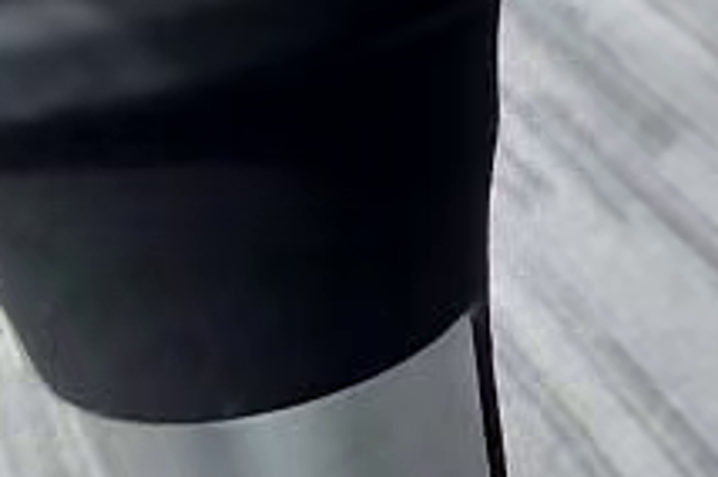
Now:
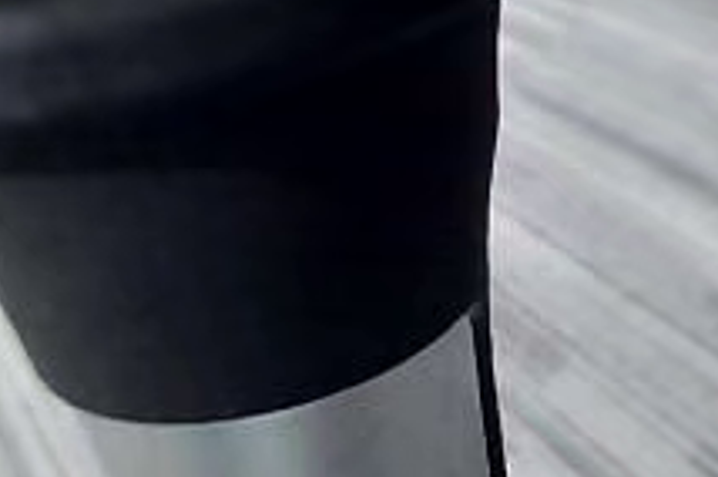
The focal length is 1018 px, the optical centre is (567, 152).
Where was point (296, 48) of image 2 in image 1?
on the gripper
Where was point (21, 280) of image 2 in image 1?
on the gripper
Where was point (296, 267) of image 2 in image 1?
on the gripper
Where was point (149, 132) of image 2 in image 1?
on the gripper
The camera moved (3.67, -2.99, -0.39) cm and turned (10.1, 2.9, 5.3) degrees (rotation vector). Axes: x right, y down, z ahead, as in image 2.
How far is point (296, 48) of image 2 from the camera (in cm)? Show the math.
In image 1: it moves with the camera, so can't triangulate
Depth by eye ≈ 5.2 cm
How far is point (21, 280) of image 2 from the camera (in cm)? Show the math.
In image 1: it moves with the camera, so can't triangulate
Depth by eye ≈ 5.8 cm
